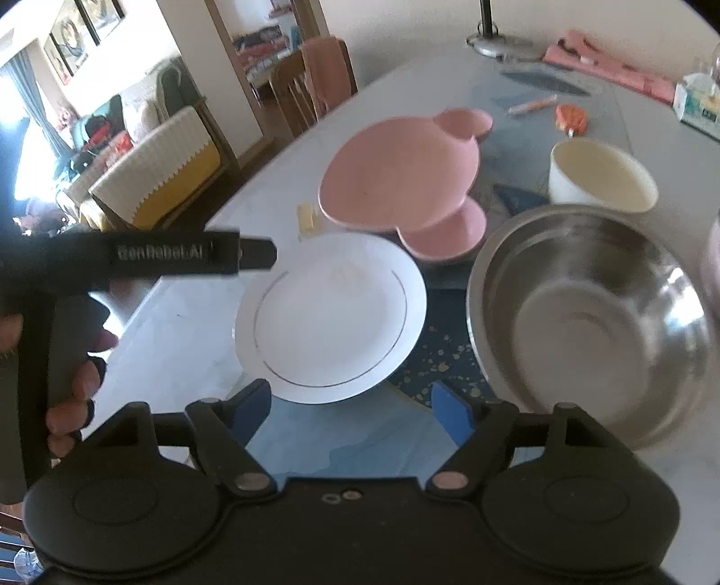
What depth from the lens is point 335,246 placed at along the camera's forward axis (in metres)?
0.30

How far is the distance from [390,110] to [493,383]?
0.47 m

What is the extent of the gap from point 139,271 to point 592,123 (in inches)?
22.89

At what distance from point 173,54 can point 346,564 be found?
7.255ft

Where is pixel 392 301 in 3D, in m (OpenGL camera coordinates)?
(0.030, 0.004, -0.259)

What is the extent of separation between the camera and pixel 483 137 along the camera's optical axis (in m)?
0.32

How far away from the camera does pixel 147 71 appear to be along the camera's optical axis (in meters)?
1.35

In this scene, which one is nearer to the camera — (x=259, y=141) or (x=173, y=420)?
(x=173, y=420)

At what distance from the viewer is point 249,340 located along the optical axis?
0.897 ft

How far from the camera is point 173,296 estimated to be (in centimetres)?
33.7

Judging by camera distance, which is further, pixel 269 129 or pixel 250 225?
pixel 269 129

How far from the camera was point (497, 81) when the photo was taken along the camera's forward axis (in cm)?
48.2

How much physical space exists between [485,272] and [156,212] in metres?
1.84

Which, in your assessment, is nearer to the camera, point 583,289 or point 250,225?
point 583,289

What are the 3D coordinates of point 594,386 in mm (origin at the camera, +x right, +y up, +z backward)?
(170, -56, -187)

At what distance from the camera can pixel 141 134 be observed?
57.33 inches

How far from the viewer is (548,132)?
359 millimetres

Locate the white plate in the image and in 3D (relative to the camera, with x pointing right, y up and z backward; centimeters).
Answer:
(331,315), at (-1.8, -0.7, -27.2)
